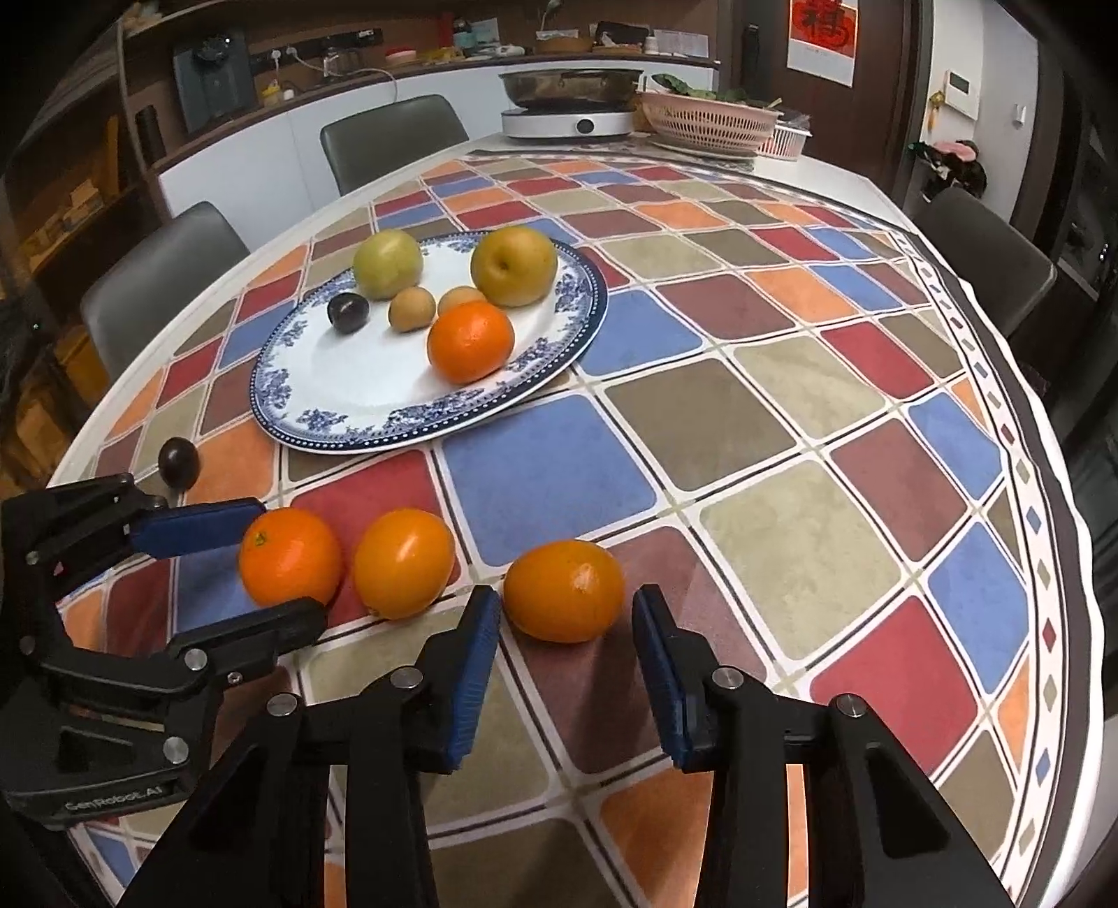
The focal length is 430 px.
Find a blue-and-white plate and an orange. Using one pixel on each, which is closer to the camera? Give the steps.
Blue-and-white plate: pixel (328, 392), depth ≈ 20.0 cm
Orange: pixel (564, 591), depth ≈ 11.3 cm
Compare the depths: 11.3 < 20.0
Closer to the camera: orange
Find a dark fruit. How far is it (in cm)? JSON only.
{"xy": [347, 310], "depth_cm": 22.0}
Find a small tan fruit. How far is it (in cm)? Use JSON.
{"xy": [413, 307], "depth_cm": 21.4}
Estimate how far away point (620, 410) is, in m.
0.187
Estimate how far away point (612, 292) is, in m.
0.247
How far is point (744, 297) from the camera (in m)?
0.244
